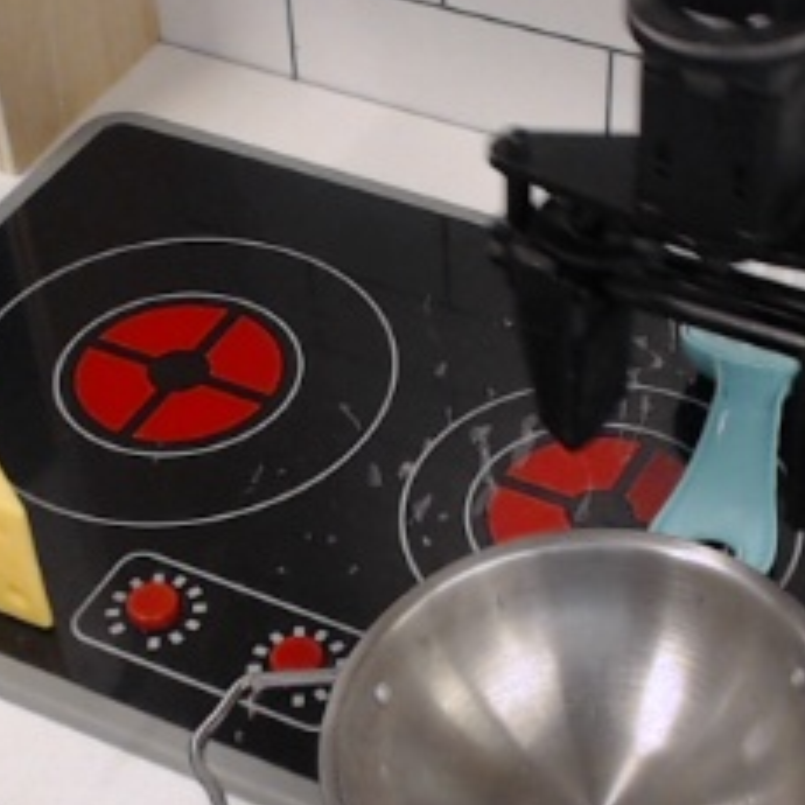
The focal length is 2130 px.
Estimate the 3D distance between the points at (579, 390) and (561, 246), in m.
0.04
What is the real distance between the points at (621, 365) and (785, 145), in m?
0.09
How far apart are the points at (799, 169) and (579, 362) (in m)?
0.07
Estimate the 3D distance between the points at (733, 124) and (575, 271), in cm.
5.4
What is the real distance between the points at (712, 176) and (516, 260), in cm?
5.2
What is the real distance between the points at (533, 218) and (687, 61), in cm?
7.6
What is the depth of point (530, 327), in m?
0.44
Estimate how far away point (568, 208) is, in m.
0.43
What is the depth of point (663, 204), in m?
0.41
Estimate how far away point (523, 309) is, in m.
0.44
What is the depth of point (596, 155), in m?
0.43
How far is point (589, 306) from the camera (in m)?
0.44
